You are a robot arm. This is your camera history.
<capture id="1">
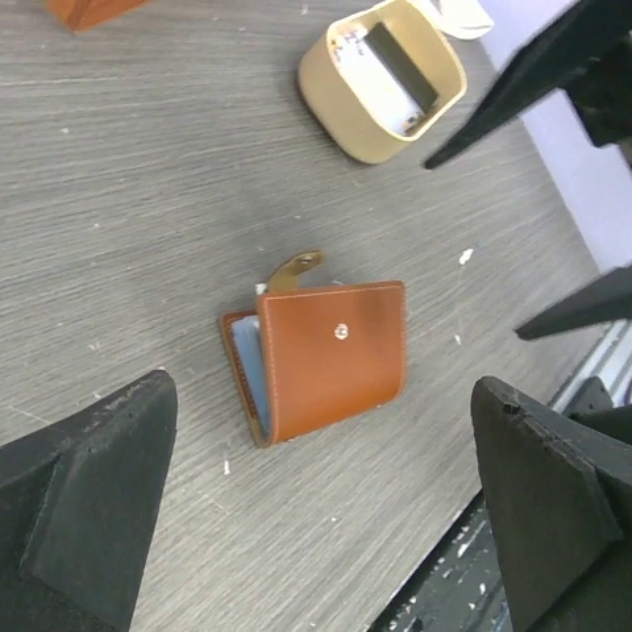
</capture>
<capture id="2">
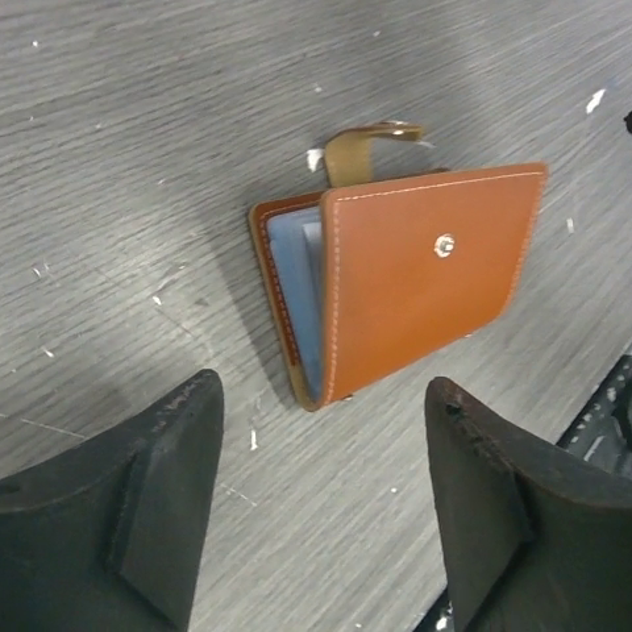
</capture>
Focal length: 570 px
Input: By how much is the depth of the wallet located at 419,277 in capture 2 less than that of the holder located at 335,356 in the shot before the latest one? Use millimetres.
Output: 110 millimetres
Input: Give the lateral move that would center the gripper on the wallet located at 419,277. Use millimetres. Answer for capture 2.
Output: right by 33 millimetres
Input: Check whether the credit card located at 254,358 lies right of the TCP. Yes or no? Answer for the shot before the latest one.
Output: no
